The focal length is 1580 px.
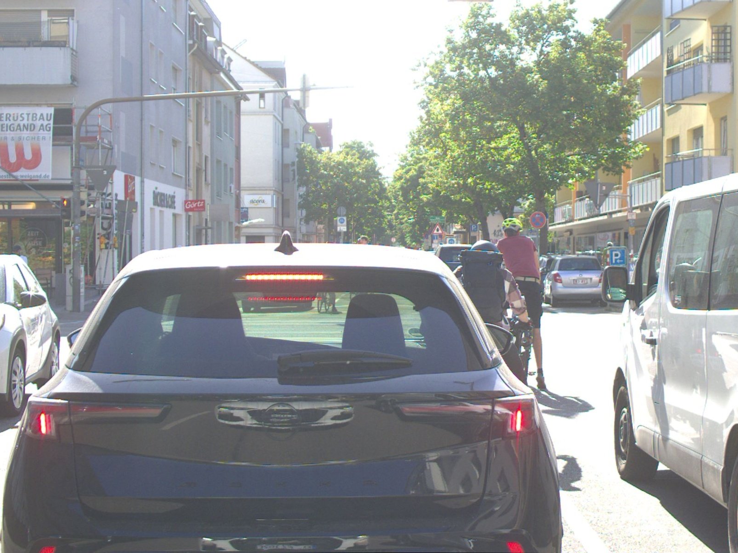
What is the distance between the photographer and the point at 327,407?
181 inches

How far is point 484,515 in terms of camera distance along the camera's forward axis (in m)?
4.58

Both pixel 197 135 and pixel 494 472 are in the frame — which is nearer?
pixel 494 472

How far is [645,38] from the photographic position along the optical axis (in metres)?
67.9

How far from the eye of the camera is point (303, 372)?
4715 millimetres

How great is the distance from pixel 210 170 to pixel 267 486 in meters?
62.9

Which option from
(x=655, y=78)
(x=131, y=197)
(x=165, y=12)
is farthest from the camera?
(x=655, y=78)

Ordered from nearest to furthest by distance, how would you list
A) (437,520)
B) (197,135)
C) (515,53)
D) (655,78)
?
1. (437,520)
2. (515,53)
3. (197,135)
4. (655,78)

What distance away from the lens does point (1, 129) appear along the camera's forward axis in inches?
1869

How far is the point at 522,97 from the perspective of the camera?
54.1m

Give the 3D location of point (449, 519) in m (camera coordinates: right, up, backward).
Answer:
(0.23, -0.70, -4.60)

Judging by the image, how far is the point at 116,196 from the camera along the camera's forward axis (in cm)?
4463

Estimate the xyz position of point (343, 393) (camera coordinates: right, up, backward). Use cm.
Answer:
(-7, -35, -469)

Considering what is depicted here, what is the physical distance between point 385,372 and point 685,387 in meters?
4.24

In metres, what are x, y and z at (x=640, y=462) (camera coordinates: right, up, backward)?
(1.77, -1.21, -10.31)

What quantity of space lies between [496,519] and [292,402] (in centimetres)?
69

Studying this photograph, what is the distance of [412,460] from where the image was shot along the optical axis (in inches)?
182

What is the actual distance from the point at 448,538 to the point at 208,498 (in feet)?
2.32

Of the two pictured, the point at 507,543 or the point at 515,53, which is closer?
the point at 507,543

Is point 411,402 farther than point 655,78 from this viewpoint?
No

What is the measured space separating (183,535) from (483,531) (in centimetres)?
87

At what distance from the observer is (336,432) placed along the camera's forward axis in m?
4.82

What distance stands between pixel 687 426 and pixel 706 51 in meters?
47.7
